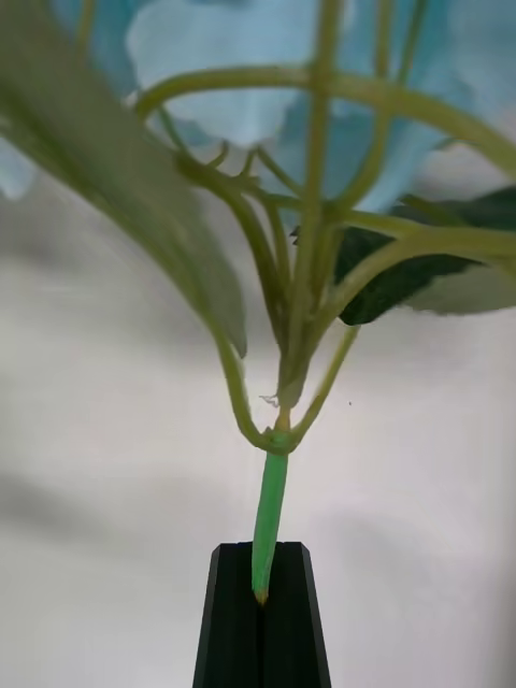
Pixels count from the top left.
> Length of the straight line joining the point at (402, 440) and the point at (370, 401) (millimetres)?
18 mm
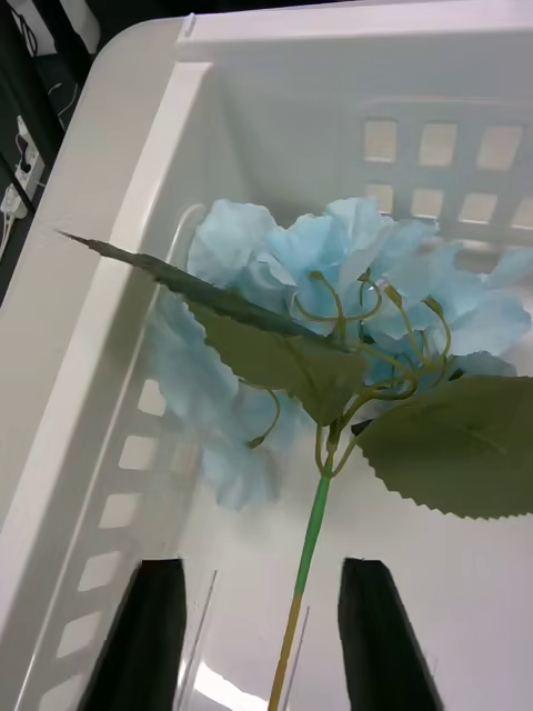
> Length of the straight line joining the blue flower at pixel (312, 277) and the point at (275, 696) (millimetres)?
199 mm
